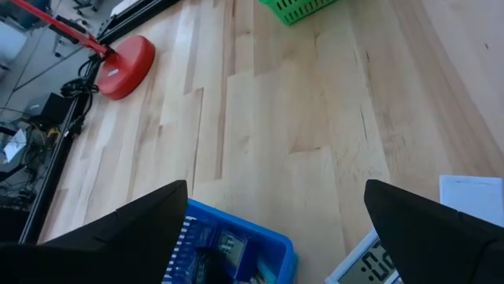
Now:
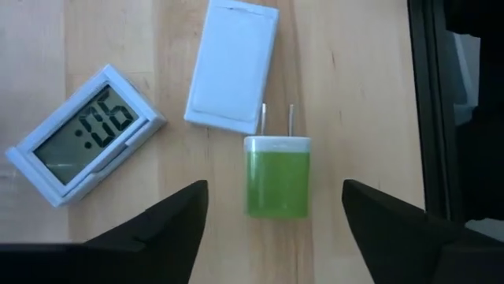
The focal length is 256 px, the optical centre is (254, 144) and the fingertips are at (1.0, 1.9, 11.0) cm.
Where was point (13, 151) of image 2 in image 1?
[328, 279]
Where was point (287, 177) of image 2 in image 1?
out of view
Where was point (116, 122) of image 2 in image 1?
[388, 262]
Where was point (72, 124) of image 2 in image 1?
[358, 263]
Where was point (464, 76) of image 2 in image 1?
out of view
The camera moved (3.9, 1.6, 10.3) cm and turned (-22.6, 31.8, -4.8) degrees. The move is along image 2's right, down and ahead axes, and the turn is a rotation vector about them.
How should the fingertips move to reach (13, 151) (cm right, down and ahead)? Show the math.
Same point in image 1: (328, 279)
Lens distortion: small
Corrected for the turn = (328, 279) rotated by (22.6, -31.8, 4.8) degrees = (174, 165)
Shift in x = 174 - 13 = 161 px
Pixels from centre = 174 - 254 = -80 px
Depth = (focal length × move right - pixels from centre × move ahead) / shift = (256 × 3.9 - (-80) × 10.3) / 161 = (998.4 - (-824)) / 161 = 1822.4 / 161 = 11.3 cm
Right of the camera ≈ -10.8 cm
Down from the camera ≈ 0.3 cm
Offset = (right, down, depth) - fingertips = (-10.8, 0.3, 11.3) - (1.0, 1.9, 11.0) = (-11.8, -1.6, 0.3) cm
Is that point where the fingertips would close? no
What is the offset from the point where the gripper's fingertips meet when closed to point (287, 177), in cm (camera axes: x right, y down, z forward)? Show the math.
Same point in image 1: out of view, so can't triangulate
Depth by eye ≈ 10.2 cm
Right of the camera = (x - centre x) × depth / focal length = (287 - 254) × 10.2 / 256 = 1.3 cm
Down from the camera = (y - centre y) × depth / focal length = (177 - 144) × 10.2 / 256 = 1.3 cm
Offset = (right, down, depth) - fingertips = (1.3, 1.3, 10.2) - (1.0, 1.9, 11.0) = (0.3, -0.6, -0.8) cm
Is that point where the fingertips would close? yes
